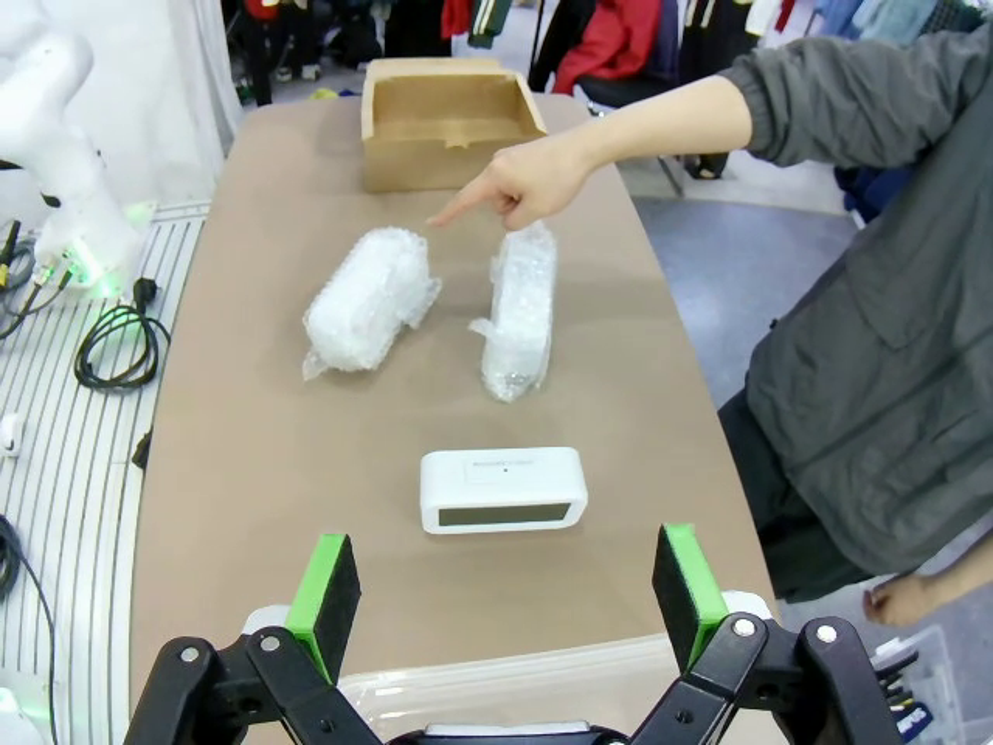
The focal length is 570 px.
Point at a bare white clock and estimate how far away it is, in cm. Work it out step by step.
Location: (505, 489)
Edges: (420, 493), (585, 487)
Size in pixels = √((585 - 420)² + (493 - 487)²) = 165 px
Physical size ≈ 13.1 cm
Distance = focal length × physical size / size in pixels = 570 × 13.1 / 165 = 45.3 cm
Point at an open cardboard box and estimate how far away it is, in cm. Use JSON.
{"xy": [446, 101], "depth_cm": 82.0}
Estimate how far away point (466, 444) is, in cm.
53.7
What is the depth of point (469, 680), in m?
0.34
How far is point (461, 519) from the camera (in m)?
0.45
